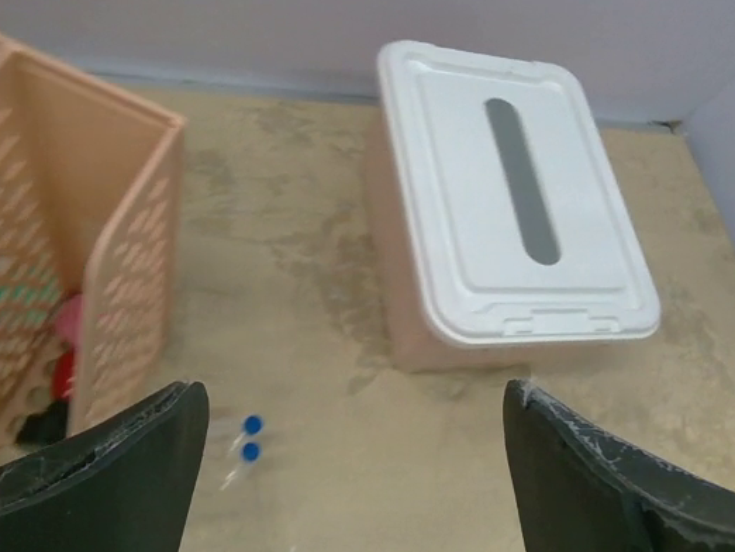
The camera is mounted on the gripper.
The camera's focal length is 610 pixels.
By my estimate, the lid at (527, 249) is 18.9 inches from the camera.
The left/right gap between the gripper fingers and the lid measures 4.8 inches to the right.
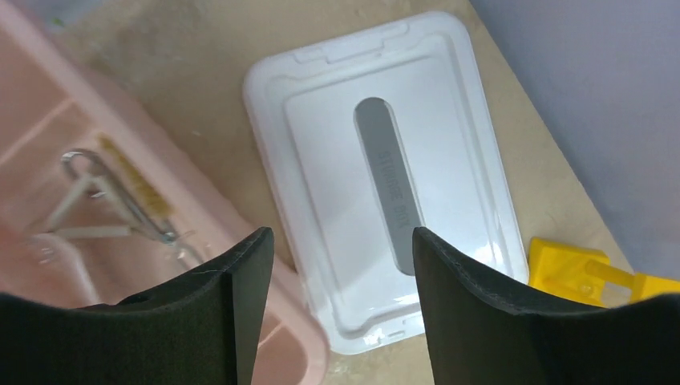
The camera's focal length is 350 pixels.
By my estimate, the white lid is 13.4 inches from the camera.
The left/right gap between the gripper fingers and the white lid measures 1.0 inches to the right.
